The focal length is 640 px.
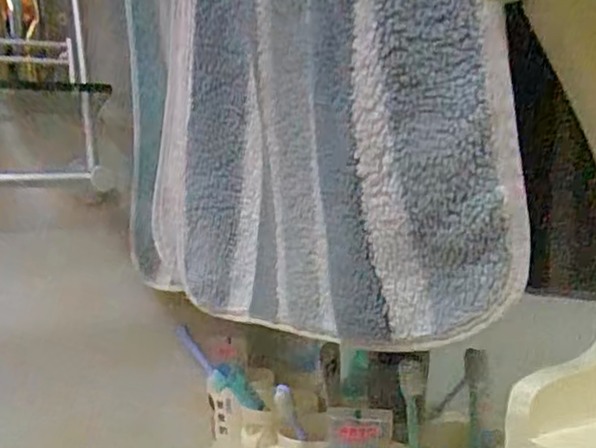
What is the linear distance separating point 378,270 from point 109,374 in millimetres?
581

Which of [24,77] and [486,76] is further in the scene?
[24,77]

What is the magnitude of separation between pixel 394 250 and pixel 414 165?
0.04 meters

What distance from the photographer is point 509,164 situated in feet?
0.91

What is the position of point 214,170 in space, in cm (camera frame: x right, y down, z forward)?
(-5.9, -3.5, 47.9)

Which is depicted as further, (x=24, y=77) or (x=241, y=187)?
(x=24, y=77)

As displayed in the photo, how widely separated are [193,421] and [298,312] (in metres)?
0.46

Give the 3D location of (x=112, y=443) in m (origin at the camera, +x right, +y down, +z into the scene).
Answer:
(-0.231, 0.271, 0.768)

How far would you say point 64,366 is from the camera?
783mm

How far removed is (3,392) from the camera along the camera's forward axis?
75.5 cm

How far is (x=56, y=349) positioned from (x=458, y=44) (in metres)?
0.66

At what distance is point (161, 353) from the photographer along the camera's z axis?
80.0cm

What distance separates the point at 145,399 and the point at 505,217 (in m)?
0.63

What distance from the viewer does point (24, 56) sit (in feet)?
2.08

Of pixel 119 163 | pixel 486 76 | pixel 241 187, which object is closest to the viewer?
pixel 486 76

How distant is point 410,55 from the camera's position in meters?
0.29

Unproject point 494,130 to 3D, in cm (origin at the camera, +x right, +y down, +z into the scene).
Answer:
(8.1, -3.7, 27.7)

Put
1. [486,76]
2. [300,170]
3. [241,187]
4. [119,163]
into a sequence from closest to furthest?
[486,76] → [300,170] → [241,187] → [119,163]

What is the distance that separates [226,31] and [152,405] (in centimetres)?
48.9

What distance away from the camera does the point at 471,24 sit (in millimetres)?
278

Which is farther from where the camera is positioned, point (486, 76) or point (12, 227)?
point (12, 227)

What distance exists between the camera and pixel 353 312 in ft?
1.08

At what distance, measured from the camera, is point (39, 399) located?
2.520 ft
